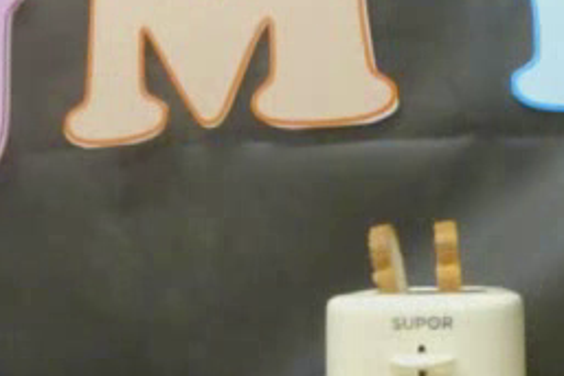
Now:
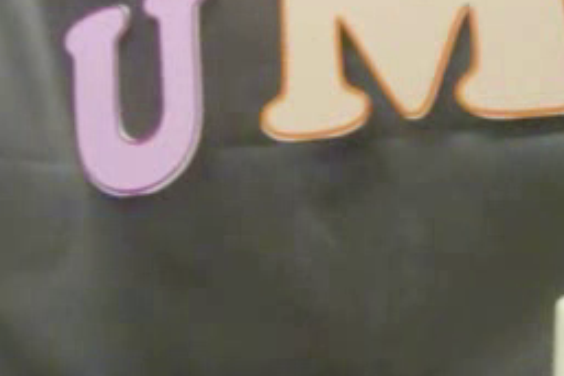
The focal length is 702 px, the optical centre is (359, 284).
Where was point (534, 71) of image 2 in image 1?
[326, 83]
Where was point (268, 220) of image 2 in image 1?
[68, 224]
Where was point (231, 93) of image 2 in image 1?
[38, 99]
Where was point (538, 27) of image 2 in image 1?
[334, 41]
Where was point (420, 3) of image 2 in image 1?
[222, 15]
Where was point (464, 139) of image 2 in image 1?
[256, 147]
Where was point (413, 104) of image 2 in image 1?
[210, 113]
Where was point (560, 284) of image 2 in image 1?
[338, 285]
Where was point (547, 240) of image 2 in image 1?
[332, 244]
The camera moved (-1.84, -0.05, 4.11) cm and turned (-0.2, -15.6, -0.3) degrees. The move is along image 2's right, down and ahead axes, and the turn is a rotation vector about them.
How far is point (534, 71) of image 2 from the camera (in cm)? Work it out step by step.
Same point in image 1: (326, 83)
Lens distortion: too large to triangulate
Estimated depth ≈ 71.2 cm
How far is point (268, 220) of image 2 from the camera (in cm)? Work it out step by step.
Same point in image 1: (68, 224)
Lens distortion: too large to triangulate
Estimated depth ≈ 83.6 cm
